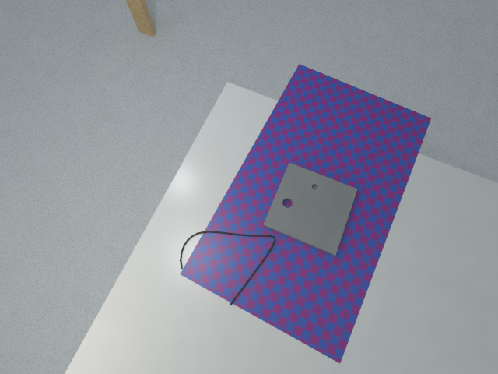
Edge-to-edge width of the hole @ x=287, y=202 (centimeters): 2.6 cm
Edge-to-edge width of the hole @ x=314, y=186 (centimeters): 1.6 cm
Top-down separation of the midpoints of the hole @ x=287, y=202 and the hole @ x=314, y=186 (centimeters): 8.4 cm
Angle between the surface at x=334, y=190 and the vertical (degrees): 90 degrees
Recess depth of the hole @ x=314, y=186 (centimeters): 1.0 cm
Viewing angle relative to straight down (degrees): 19 degrees
